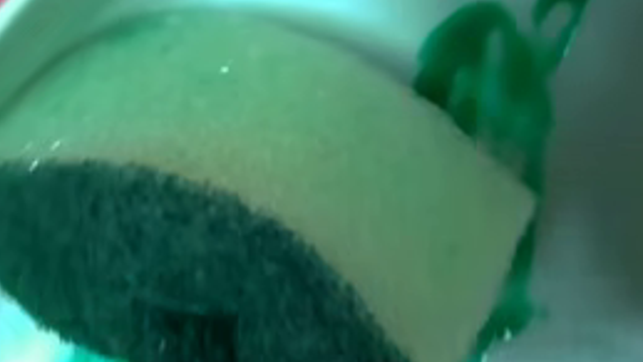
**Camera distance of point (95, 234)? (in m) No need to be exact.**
The camera is 0.08 m from point (95, 234).

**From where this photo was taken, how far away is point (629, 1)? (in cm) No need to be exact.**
Depth: 10 cm.

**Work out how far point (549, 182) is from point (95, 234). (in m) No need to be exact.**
Just about 0.06 m.

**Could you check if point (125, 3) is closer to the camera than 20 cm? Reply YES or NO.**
YES

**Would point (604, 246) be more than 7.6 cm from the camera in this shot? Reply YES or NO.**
YES

